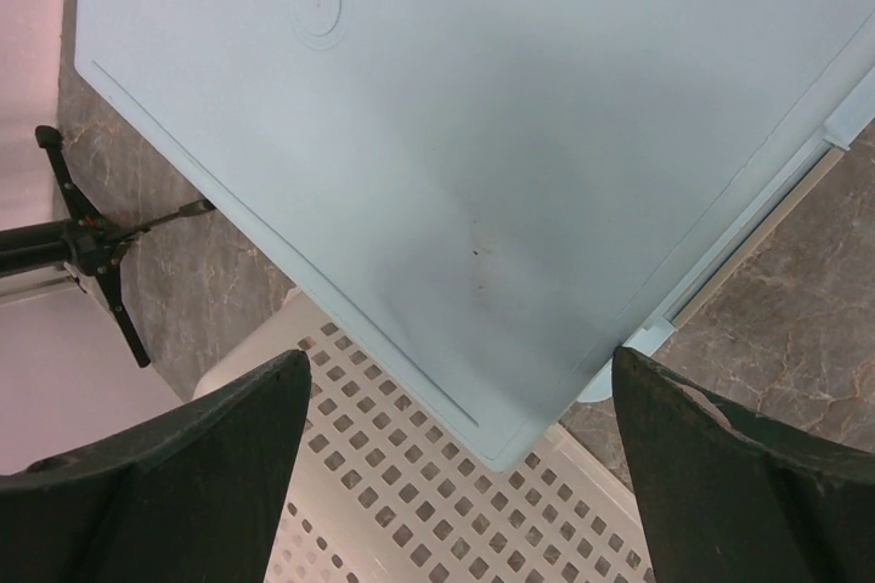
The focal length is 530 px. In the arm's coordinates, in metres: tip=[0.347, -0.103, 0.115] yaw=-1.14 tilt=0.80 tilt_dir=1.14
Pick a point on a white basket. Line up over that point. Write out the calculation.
White basket: at (401, 513)
Going straight down, the gripper lands at: (492, 337)
Error right in the picture ≈ -0.043 m
Error up in the picture ≈ -0.089 m
Picture right, in the arm's axes = (cos(yaw), sin(yaw)) = (cos(-1.14), sin(-1.14)) = (0.418, -0.909)
Picture up, in the arm's axes = (-sin(yaw), cos(yaw)) = (0.909, 0.418)
Move = error right × picture right + error up × picture up = -0.043 × (0.418, -0.909) + (-0.089) × (0.909, 0.418) = (-0.099, 0.002) m
New position = tip + move = (0.347, -0.103) + (-0.099, 0.002) = (0.248, -0.101) m
Distance to move = √((-0.099)² + 0.002²) = 0.099 m
Lined up already (within 0.02 m)? 0.099 ≥ 0.02, so no
